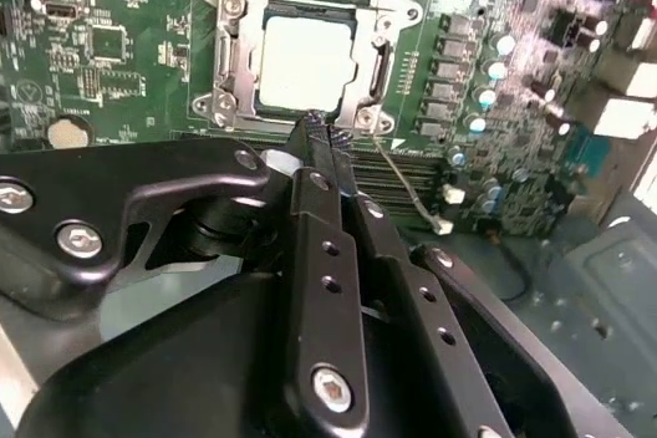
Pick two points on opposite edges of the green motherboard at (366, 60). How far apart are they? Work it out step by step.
Actual size ≈ 28.7 cm
Opposite edges: (3, 60), (597, 60)
Apparent size = 597 − 3 = 594 px
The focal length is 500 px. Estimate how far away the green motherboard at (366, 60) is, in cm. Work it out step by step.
Depth = focal length × actual size ÷ apparent size = 500 × 28.7 ÷ 594 = 24.2 cm
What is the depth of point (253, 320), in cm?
7.7
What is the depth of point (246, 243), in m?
0.112
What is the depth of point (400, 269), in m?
0.097
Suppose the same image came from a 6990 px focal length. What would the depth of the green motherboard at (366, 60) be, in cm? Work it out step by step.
Depth = focal length × actual size ÷ apparent size = 6990 × 28.7 ÷ 594 = 337.7 cm
